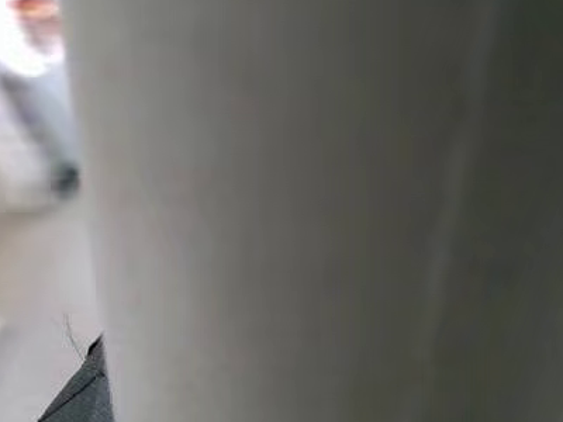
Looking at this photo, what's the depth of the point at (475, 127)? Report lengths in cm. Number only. 4.3
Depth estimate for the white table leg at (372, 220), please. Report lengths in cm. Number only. 4.5
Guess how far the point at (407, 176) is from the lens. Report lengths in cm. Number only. 4.4
